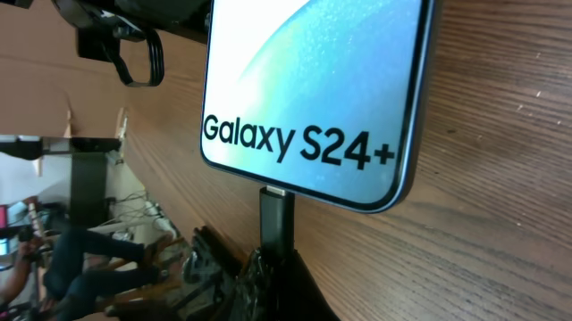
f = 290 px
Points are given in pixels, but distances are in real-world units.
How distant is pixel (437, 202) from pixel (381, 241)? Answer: approximately 2.4 inches
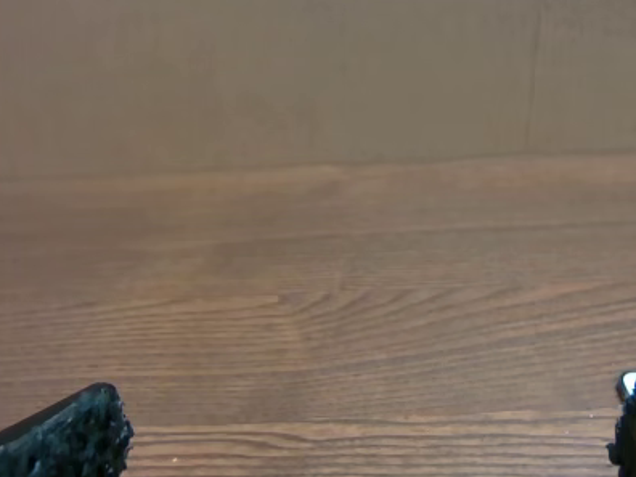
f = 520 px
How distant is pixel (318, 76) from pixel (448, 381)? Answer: approximately 15.4 inches
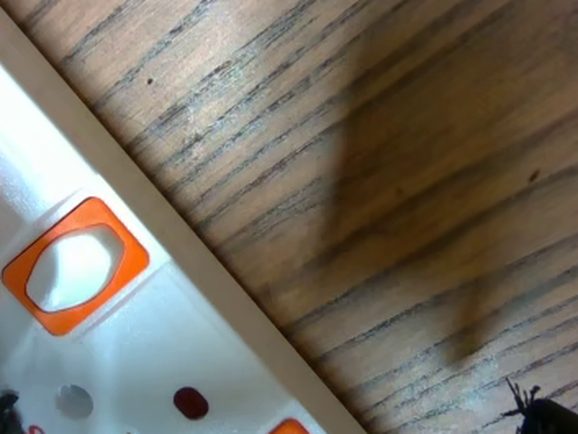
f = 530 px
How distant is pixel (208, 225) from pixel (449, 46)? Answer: approximately 2.3 inches
